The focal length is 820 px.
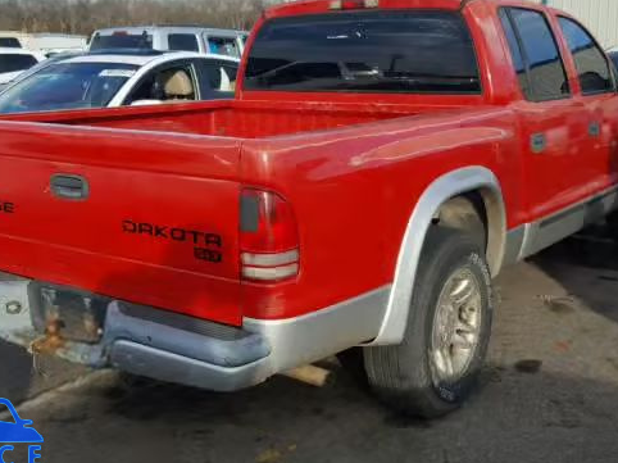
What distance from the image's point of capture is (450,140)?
369 centimetres

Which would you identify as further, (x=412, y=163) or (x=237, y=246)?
(x=412, y=163)

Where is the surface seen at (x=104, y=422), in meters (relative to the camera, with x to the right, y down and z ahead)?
(-0.95, 0.88, 3.82)

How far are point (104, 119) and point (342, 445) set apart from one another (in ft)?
7.55

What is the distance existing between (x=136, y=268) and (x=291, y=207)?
715mm

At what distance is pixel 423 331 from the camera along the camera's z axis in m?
3.53

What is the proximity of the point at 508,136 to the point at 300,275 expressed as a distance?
5.88 ft

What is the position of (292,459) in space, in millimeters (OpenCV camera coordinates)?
(-68, 957, 3481)

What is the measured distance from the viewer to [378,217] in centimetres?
319

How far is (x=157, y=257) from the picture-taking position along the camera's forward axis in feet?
10.0

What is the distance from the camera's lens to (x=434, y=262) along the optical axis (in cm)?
354

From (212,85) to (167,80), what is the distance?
570 millimetres

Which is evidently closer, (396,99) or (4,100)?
(396,99)

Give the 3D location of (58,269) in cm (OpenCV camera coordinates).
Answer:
(-105, 16, 342)

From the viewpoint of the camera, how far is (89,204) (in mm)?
3212

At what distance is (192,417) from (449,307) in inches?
51.4

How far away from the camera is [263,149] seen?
2767mm

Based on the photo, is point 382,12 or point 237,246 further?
point 382,12

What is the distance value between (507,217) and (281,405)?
59.2 inches

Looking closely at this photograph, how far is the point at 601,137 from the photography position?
17.7ft

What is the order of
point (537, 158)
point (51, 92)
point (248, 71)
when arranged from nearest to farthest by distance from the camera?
point (537, 158) → point (248, 71) → point (51, 92)

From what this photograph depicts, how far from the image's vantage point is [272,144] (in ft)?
9.21

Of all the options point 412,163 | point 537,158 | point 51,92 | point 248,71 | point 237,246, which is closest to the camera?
point 237,246
